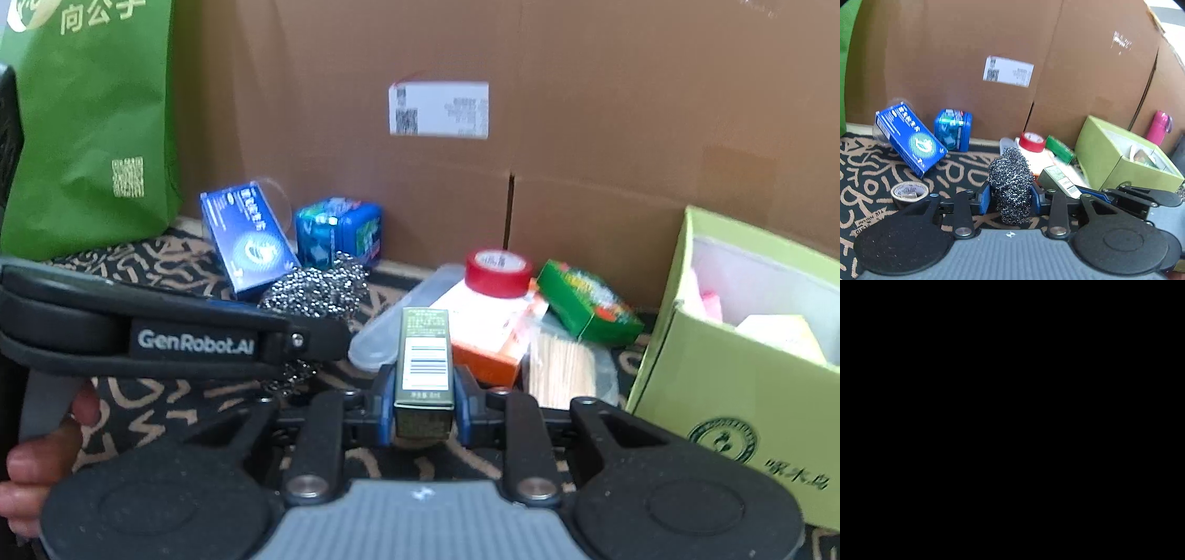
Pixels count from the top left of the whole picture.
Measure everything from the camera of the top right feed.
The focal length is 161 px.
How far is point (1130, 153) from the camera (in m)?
0.35
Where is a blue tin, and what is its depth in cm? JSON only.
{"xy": [953, 129], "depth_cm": 23.4}
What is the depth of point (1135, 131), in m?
0.40
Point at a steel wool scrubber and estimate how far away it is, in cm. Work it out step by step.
Location: (1010, 183)
Edge pixels: (992, 191), (1033, 178)
Apparent size = sqrt((1033 - 992)**2 + (191 - 178)**2) = 43 px
Actual size ~ 3.5 cm
Depth = focal length * actual size / apparent size = 161 * 3.5 / 43 = 13.1 cm
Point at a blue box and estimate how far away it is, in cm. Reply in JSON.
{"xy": [910, 141], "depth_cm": 18.4}
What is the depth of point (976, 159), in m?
0.25
